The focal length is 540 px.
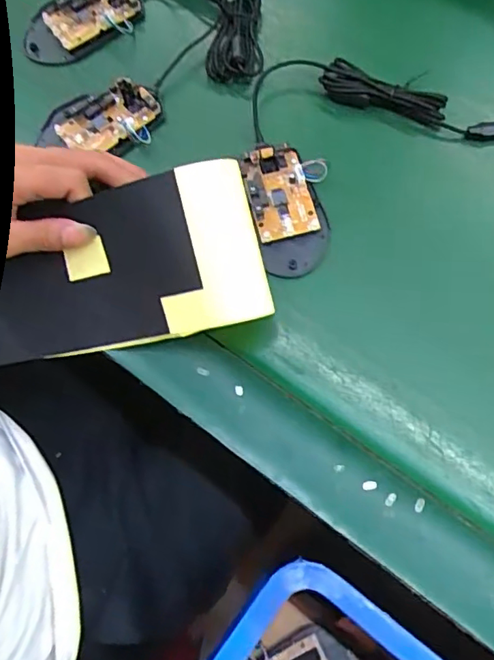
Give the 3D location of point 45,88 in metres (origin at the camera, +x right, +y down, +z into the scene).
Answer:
(-0.182, -0.217, 0.490)

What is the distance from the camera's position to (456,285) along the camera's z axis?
1.872 ft

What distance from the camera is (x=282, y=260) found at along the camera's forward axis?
38.8 centimetres

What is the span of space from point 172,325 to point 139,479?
198 millimetres

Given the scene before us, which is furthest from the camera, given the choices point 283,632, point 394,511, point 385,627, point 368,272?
point 368,272

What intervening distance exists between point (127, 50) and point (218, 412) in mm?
337

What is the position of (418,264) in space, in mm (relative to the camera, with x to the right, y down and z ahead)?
(180, -69, 567)

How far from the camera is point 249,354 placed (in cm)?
37.7

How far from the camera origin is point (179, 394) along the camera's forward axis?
1.217 feet

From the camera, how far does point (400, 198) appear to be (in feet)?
1.62

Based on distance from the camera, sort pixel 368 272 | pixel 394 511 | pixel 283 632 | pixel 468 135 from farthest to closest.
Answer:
1. pixel 368 272
2. pixel 283 632
3. pixel 468 135
4. pixel 394 511

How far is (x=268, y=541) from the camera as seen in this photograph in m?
0.52

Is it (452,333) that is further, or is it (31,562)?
(452,333)

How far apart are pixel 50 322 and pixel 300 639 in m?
0.35

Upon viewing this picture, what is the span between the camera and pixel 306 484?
34.6cm

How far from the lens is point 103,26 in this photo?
18.85 inches

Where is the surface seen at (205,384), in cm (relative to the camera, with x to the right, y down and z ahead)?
(-2.8, 3.7, 37.1)

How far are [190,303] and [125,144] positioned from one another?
0.17 metres

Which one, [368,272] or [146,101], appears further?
[368,272]

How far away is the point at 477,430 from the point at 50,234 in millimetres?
554

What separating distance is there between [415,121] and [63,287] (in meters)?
0.30

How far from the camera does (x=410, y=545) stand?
0.33 metres

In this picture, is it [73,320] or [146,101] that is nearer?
[73,320]
